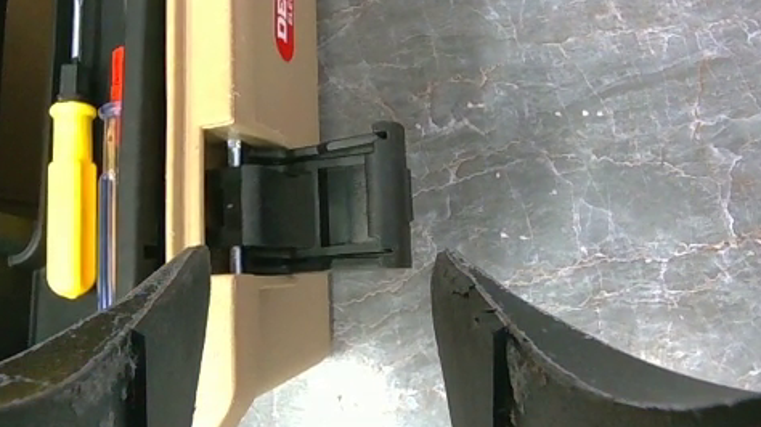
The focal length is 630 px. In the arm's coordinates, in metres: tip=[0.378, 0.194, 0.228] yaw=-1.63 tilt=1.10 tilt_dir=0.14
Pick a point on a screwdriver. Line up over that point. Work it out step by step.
Screwdriver: at (71, 169)
Spot straight below the gripper: (390, 273)
Gap right in the picture ≈ -0.137 m
Gap up in the picture ≈ 0.046 m
Picture right, in the arm's axes = (cos(yaw), sin(yaw)) = (cos(-1.63), sin(-1.63)) = (-0.059, -0.998)
Picture up, in the arm's axes = (-sin(yaw), cos(yaw)) = (0.998, -0.059)
Move = gap right × picture right + gap up × picture up = -0.137 × (-0.059, -0.998) + 0.046 × (0.998, -0.059) = (0.054, 0.134) m
New position = tip + move = (0.378, 0.194) + (0.054, 0.134) = (0.432, 0.328) m
Length of the move = √(0.054² + 0.134²) = 0.144 m
Already lined up (within 0.02 m)? 0.144 ≥ 0.02, so no
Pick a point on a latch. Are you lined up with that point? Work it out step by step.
Latch: at (325, 206)
Spot straight below the gripper: (390, 273)
Gap right in the picture ≈ -0.031 m
Gap up in the picture ≈ 0.027 m
Picture right, in the arm's axes = (cos(yaw), sin(yaw)) = (cos(-1.63), sin(-1.63)) = (-0.059, -0.998)
Picture up, in the arm's axes = (-sin(yaw), cos(yaw)) = (0.998, -0.059)
Move = gap right × picture right + gap up × picture up = -0.031 × (-0.059, -0.998) + 0.027 × (0.998, -0.059) = (0.029, 0.029) m
New position = tip + move = (0.378, 0.194) + (0.029, 0.029) = (0.407, 0.223) m
Length of the move = √(0.029² + 0.029²) = 0.041 m
Lined up (within 0.02 m)? 0.041 ≥ 0.02, so no
